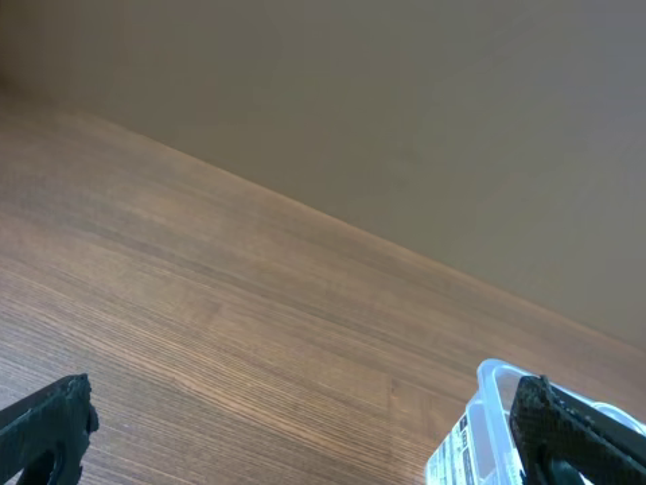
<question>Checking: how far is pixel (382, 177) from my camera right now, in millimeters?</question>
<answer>609 mm</answer>
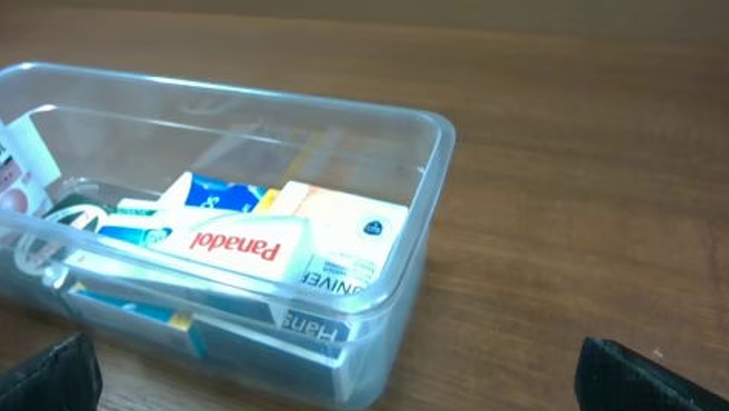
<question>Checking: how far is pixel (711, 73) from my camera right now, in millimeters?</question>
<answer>479 mm</answer>
